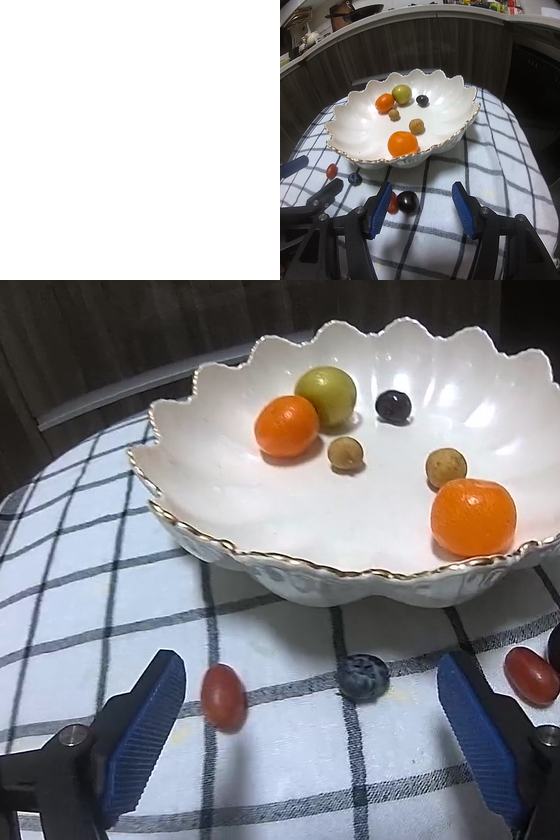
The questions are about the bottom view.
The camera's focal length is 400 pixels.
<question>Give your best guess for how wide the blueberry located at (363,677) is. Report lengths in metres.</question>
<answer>About 0.023 m.</answer>
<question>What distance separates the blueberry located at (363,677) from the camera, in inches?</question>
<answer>About 6.1 in.</answer>
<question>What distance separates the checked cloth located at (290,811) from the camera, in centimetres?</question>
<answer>About 13.1 cm.</answer>
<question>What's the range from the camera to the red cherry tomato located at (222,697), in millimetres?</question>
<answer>About 157 mm.</answer>
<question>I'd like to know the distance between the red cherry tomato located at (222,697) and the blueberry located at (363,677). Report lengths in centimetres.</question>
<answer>About 5.9 cm.</answer>
